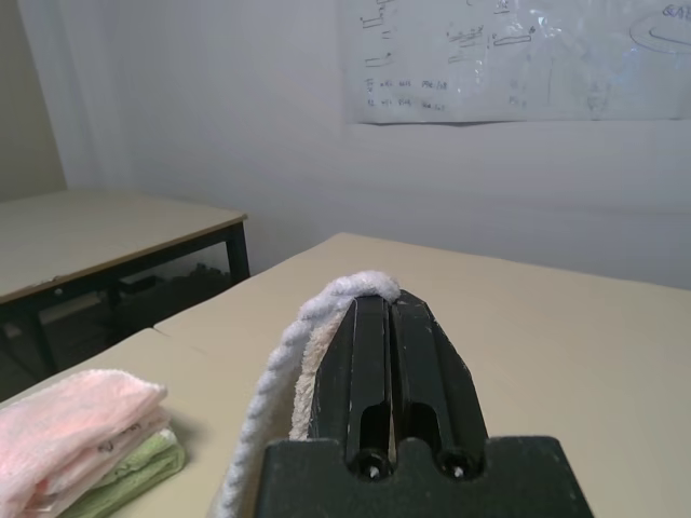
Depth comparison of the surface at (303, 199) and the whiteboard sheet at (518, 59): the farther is the surface at (303, 199).
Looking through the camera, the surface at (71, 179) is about 2183 millimeters away.
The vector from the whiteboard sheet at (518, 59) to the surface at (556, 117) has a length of 173 millimeters.
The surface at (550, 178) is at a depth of 1126 millimeters.
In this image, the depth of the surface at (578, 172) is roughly 1082 millimeters.
